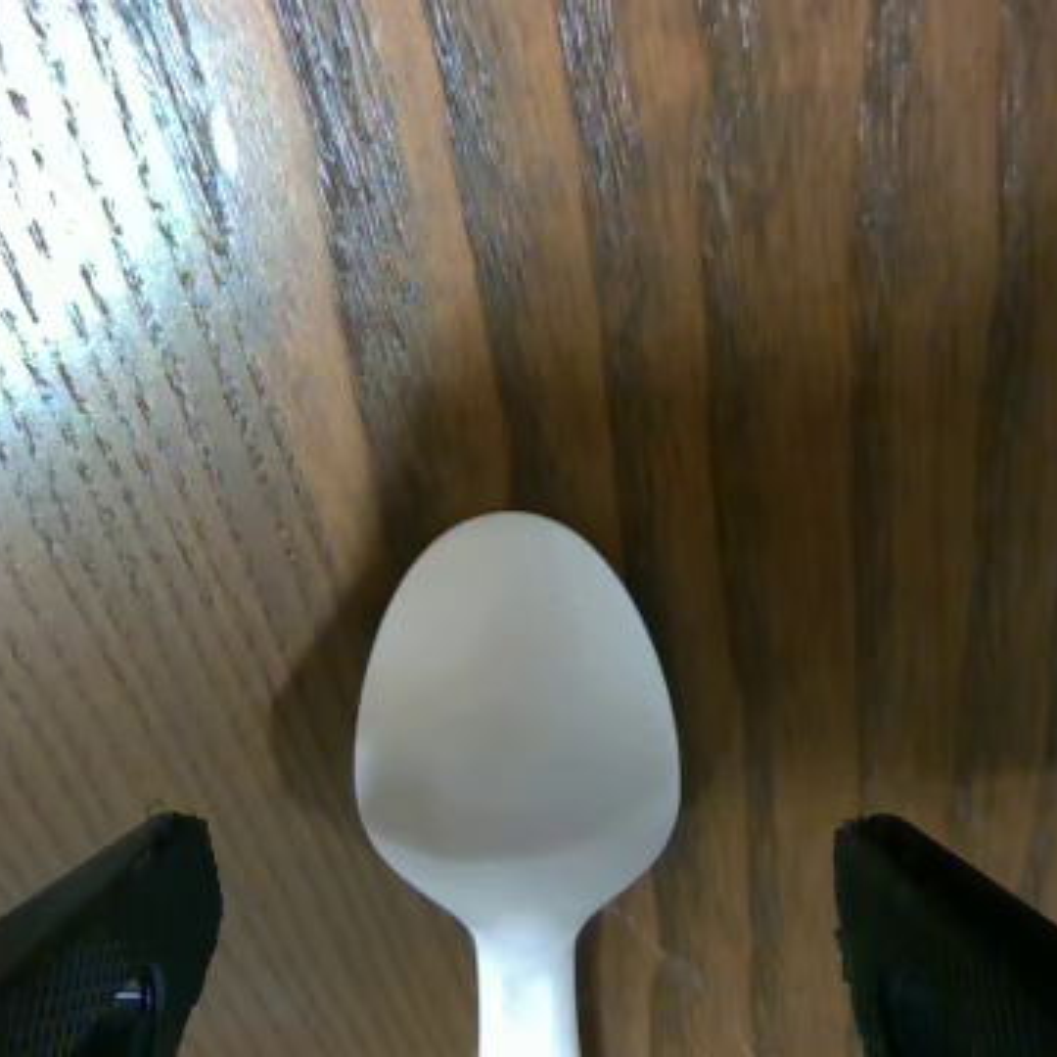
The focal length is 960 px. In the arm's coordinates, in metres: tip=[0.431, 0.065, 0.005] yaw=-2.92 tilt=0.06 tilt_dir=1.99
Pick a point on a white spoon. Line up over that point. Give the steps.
White spoon: at (518, 735)
Going straight down, the gripper lands at: (502, 846)
Gap right in the image ≈ 0.002 m
Gap up in the image ≈ 0.013 m
Image right, in the arm's axes = (cos(yaw), sin(yaw)) = (cos(-2.92), sin(-2.92)) = (-0.976, -0.220)
Image up, in the arm's axes = (-sin(yaw), cos(yaw)) = (0.220, -0.976)
Move = gap right * image right + gap up * image up = 0.002 * (-0.976, -0.220) + 0.013 * (0.220, -0.976) = (0.001, -0.013) m
Target = tip + move = (0.431, 0.065) + (0.001, -0.013) = (0.432, 0.052) m
Distance to move = sqrt(0.001^2 + (-0.013)^2) = 0.013 m
Already lined up (within 0.02 m)? 0.013 < 0.02, so yes
